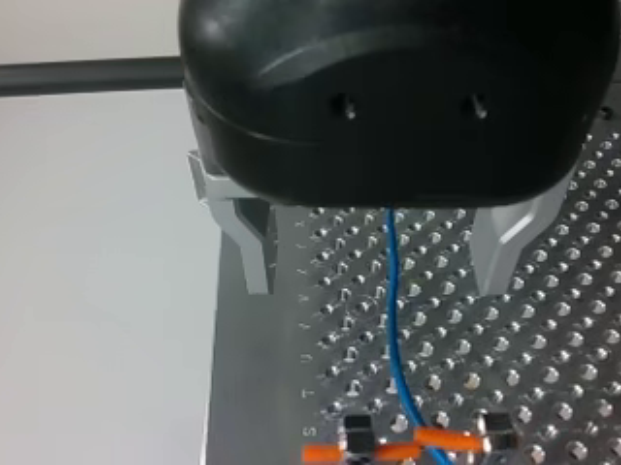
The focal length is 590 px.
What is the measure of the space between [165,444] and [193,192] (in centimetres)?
19.5

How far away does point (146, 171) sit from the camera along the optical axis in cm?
44.8

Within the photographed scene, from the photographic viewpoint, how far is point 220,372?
12.03 inches

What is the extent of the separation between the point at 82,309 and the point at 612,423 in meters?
0.293

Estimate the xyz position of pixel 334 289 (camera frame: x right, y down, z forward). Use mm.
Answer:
(14, 33, 340)

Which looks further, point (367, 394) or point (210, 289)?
point (210, 289)

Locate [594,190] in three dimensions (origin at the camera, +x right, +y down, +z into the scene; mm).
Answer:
(190, -28, 389)

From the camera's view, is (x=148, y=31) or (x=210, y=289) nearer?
(x=210, y=289)

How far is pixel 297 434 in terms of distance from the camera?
280 mm

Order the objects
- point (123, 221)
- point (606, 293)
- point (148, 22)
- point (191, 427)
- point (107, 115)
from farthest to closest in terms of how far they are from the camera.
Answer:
point (148, 22), point (107, 115), point (123, 221), point (606, 293), point (191, 427)

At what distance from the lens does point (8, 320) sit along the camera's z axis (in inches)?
13.69

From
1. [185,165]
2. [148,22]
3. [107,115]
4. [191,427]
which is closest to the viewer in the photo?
[191,427]

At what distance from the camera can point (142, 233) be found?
1.311 ft

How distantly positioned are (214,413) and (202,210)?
165 mm

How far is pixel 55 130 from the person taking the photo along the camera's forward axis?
0.494 meters

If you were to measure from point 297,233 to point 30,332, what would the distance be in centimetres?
16.4

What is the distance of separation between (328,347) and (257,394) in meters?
0.045

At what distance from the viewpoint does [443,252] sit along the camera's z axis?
1.168 feet

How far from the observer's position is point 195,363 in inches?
12.60

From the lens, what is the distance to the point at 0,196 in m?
0.432

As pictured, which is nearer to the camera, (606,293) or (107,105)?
(606,293)

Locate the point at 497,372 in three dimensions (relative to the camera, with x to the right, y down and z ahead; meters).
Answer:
(0.096, 0.072, 0.297)

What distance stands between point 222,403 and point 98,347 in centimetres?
8.5
